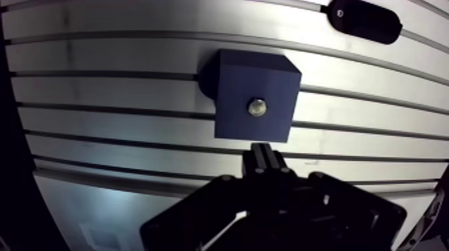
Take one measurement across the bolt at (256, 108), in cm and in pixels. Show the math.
True size: about 1.7 cm
Endpoints: (251, 114), (264, 101)
Size in the image = sqrt((264 - 251)^2 + (114 - 101)^2) = 18 px
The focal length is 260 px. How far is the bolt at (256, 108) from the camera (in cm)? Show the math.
Depth = focal length * true size / size in the image = 260 * 1.7 / 18 = 24.6 cm
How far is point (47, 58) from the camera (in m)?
0.281
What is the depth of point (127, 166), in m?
0.363
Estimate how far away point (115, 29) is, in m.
0.266
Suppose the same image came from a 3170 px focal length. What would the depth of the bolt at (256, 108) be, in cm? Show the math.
Depth = focal length * true size / size in the image = 3170 * 1.7 / 18 = 299.4 cm
